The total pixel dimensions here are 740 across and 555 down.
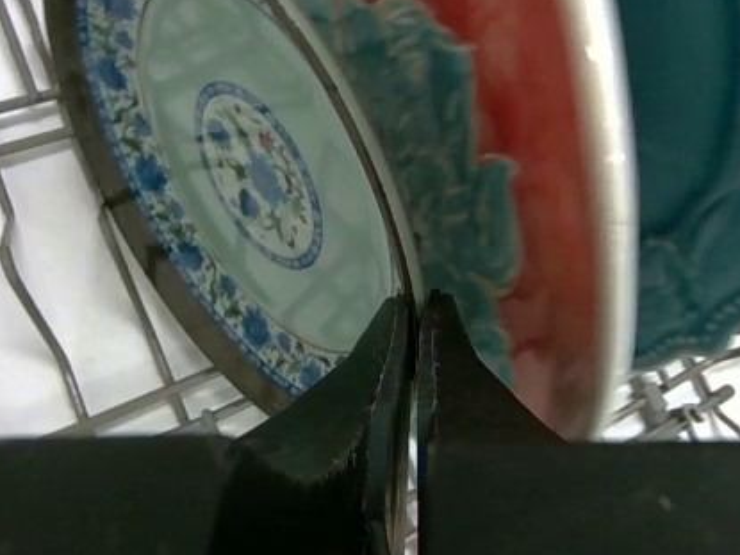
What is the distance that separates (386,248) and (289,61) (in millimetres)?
46

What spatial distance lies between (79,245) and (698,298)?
0.683 ft

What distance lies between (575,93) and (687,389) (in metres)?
0.250

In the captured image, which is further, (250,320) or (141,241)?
(141,241)

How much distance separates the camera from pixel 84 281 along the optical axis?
261 mm

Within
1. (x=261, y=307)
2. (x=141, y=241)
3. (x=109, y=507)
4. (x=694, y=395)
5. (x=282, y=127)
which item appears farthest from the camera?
(x=694, y=395)

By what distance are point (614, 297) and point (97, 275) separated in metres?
0.210

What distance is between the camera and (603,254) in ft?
0.312

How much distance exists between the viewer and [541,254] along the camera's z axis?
0.126m

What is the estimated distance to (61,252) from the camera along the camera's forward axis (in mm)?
261

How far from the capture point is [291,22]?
0.439 feet

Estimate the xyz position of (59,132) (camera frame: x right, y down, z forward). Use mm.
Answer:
(-113, -53, 267)

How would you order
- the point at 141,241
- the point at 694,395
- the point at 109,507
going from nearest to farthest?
the point at 109,507 → the point at 141,241 → the point at 694,395

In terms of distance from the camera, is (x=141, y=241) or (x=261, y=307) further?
(x=141, y=241)

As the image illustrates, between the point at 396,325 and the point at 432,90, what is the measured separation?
0.052 meters

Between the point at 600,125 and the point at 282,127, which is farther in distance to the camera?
the point at 282,127

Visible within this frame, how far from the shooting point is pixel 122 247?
266 mm

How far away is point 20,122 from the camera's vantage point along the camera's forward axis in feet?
0.873

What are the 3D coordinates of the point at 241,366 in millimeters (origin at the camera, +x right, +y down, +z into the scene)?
(-41, 29, 238)

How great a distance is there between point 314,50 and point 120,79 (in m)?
0.098

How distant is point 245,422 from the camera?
0.262 meters

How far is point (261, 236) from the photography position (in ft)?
0.654

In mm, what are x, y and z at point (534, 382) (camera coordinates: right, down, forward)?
(34, 21, 144)
